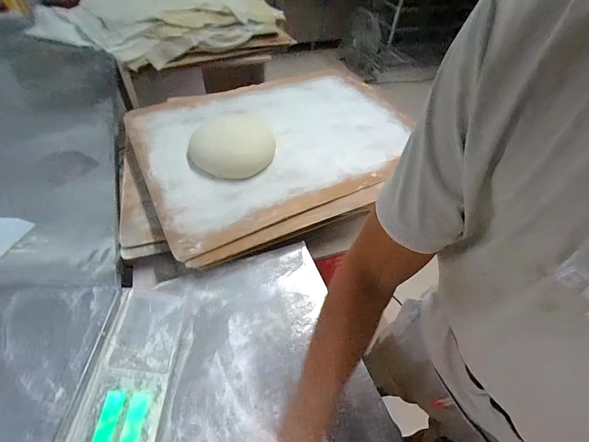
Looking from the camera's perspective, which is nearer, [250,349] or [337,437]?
[337,437]

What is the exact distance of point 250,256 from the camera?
2.235 ft

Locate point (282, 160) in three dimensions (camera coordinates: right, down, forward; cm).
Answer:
(-3.3, -16.5, 82.1)

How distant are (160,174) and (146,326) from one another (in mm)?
403

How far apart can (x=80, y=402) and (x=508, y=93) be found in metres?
0.574

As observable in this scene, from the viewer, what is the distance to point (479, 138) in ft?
0.734

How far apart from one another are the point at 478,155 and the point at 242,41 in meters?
1.750

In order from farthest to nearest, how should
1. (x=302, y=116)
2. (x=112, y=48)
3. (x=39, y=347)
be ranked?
(x=112, y=48)
(x=302, y=116)
(x=39, y=347)

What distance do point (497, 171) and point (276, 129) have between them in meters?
0.753

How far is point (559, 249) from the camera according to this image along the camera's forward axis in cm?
20.5

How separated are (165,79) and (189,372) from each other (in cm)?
160.9

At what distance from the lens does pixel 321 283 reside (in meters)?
0.646

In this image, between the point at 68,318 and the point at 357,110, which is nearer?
the point at 68,318

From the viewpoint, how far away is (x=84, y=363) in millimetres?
422

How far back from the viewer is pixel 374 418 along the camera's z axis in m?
0.496

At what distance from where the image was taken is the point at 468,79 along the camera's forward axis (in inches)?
8.64

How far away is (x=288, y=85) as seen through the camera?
1117mm

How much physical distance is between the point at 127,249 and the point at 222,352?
36.0 centimetres

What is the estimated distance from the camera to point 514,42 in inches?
7.57

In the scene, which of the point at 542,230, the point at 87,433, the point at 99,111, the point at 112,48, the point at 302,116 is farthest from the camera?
the point at 112,48

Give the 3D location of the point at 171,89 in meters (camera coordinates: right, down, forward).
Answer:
(-0.705, -0.753, 1.718)

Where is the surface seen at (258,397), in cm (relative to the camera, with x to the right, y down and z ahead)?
(-6.0, 29.6, 50.3)

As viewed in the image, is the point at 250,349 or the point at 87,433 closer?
the point at 87,433
